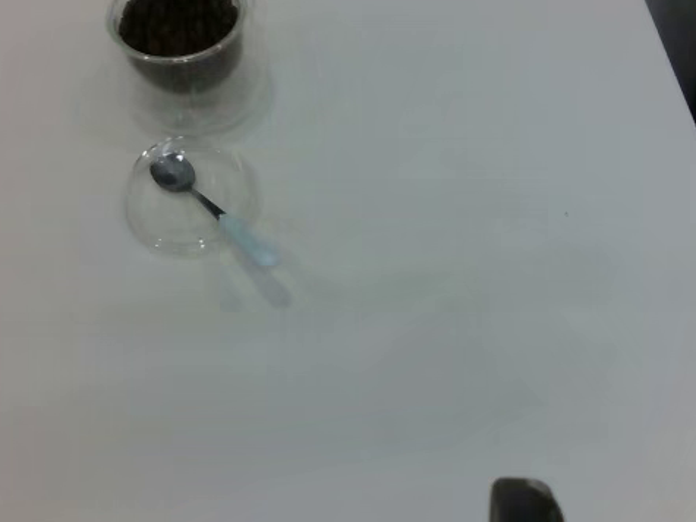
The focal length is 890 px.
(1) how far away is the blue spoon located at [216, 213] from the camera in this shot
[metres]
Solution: About 0.573 metres from the camera.
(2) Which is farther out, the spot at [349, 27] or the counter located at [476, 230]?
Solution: That's the spot at [349, 27].
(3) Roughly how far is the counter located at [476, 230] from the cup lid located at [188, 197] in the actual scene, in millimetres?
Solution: Estimated: 187 millimetres.
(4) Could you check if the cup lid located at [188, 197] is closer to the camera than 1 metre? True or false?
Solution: True.
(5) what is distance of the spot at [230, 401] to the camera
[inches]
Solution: It's 19.8 inches away.
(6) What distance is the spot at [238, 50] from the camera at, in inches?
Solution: 23.4 inches, roughly.
